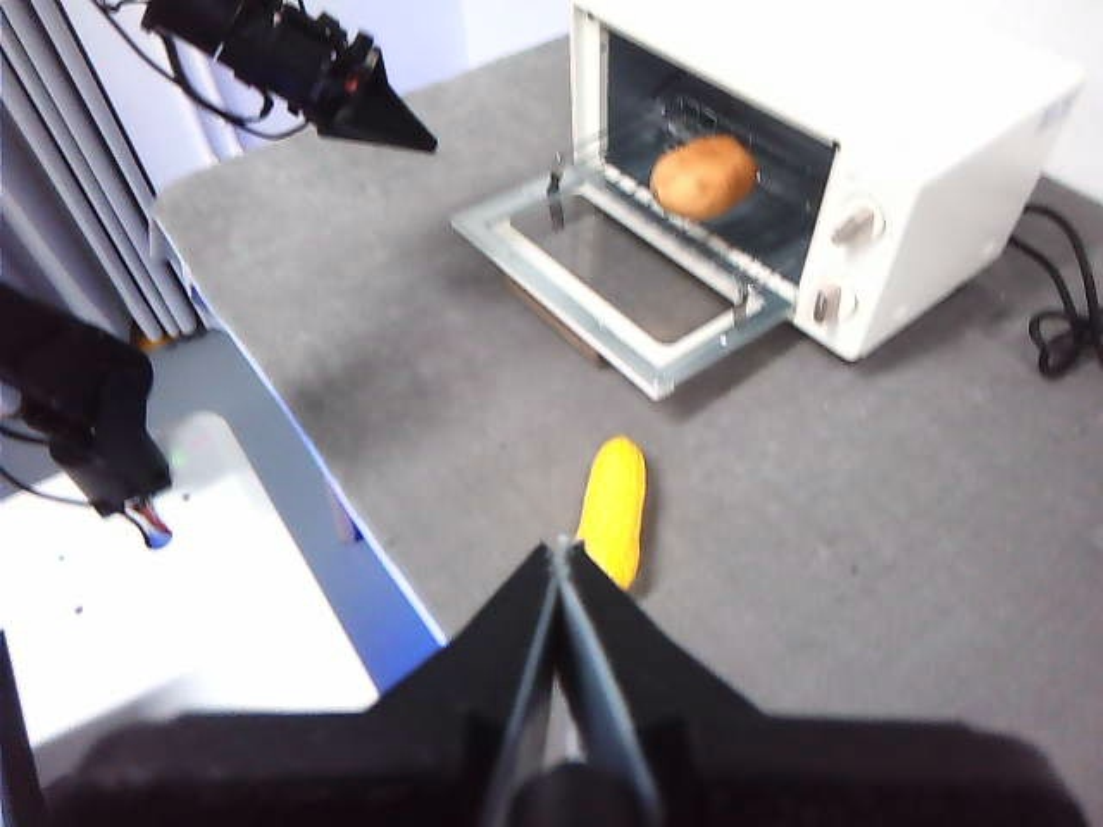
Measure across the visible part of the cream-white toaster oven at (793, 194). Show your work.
Actual size ≈ 39.4 cm
Edge pixels: (570, 72), (959, 285)
Apparent size = √((959 − 570)² + (285 − 72)²) = 443 px
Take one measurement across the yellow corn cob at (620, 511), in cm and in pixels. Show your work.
Actual size ≈ 4.1 cm
Edge pixels: (583, 508), (642, 514)
Apparent size = √((642 − 583)² + (514 − 508)²) = 59 px
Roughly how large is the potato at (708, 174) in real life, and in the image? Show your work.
Actual size ≈ 8.2 cm
Edge pixels: (658, 200), (751, 154)
Apparent size = √((751 − 658)² + (200 − 154)²) = 104 px
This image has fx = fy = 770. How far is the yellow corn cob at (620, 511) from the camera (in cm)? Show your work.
Depth = focal length × actual size ÷ apparent size = 770 × 4.1 ÷ 59 = 53.5 cm
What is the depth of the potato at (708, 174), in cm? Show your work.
Depth = focal length × actual size ÷ apparent size = 770 × 8.2 ÷ 104 = 60.7 cm
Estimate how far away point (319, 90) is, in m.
0.537
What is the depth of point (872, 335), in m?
0.618
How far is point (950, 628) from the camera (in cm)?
52.0
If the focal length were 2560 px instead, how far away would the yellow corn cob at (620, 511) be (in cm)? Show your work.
Depth = focal length × actual size ÷ apparent size = 2560 × 4.1 ÷ 59 = 177.9 cm
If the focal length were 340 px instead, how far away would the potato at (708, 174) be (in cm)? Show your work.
Depth = focal length × actual size ÷ apparent size = 340 × 8.2 ÷ 104 = 26.8 cm
